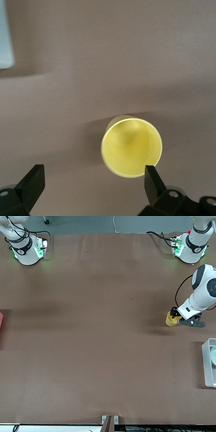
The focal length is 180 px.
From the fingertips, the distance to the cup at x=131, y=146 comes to 13.4 centimeters.
